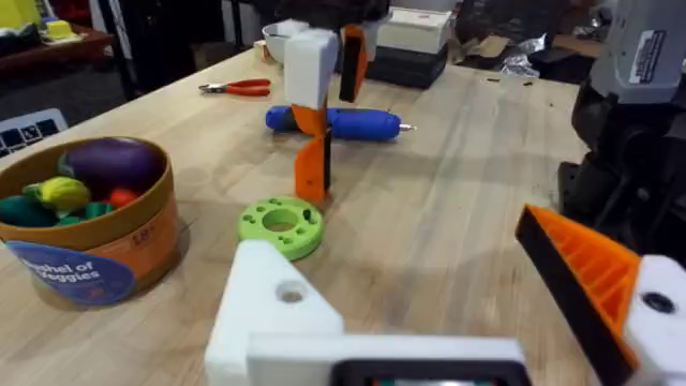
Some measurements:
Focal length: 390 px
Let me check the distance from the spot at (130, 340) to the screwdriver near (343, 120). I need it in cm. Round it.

39 cm

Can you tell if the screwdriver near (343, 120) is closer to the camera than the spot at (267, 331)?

no

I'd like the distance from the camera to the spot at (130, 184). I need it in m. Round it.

0.36 m

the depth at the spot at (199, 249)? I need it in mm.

398 mm

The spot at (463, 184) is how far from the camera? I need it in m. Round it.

0.51 m

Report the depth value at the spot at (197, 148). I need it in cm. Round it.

56 cm

